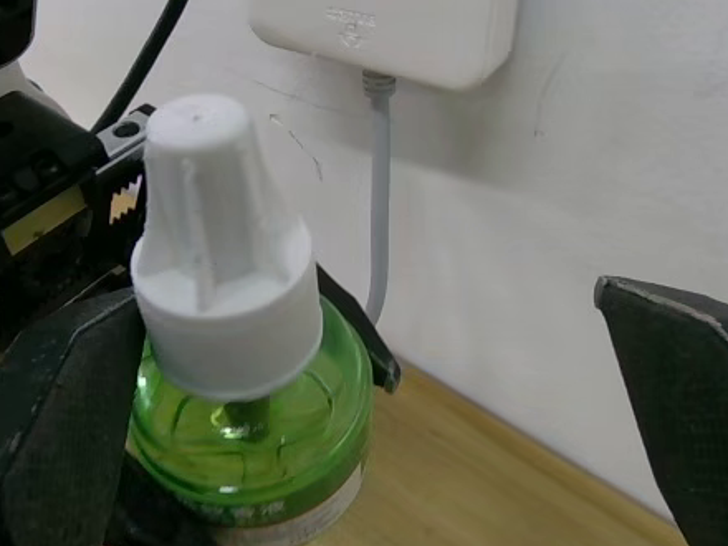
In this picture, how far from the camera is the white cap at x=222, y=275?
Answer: 8.6 cm
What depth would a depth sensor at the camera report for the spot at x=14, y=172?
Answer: 12.1 cm
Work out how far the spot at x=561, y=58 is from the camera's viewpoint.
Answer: 22.1 cm
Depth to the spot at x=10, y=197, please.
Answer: 11.9 cm
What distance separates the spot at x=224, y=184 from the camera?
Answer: 7.9 cm
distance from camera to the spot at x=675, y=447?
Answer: 8.5 cm
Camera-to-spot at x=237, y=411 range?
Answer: 10.1 cm
